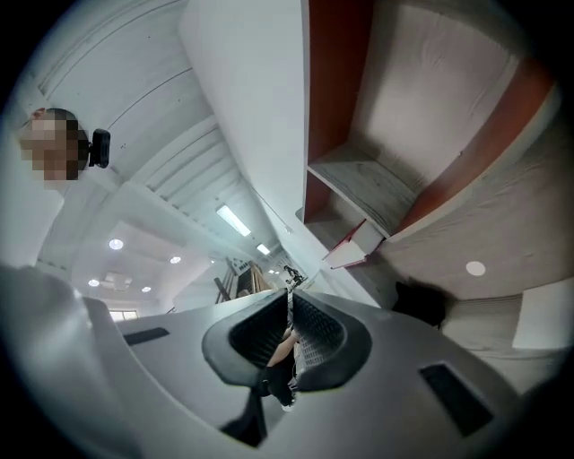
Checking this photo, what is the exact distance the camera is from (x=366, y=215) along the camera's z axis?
21.4 centimetres

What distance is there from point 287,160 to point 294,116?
0.250 metres

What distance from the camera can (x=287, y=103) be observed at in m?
0.339

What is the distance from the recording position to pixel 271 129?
521mm

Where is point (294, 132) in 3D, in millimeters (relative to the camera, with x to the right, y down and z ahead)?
(18, -334, 419)

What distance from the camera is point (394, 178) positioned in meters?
0.234

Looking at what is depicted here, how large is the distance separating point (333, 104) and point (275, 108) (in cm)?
34.2

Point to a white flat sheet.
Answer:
(543, 324)

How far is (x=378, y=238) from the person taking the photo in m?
0.217

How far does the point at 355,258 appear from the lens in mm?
255

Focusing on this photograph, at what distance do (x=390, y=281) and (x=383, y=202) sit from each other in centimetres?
40.9

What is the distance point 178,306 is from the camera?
7.470 feet

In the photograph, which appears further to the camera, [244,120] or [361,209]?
[244,120]

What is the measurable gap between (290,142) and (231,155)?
1.644 metres

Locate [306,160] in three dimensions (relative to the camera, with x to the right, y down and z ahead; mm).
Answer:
(33, -133, 251)

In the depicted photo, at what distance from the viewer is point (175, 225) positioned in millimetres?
1674

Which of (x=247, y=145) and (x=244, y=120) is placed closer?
(x=244, y=120)
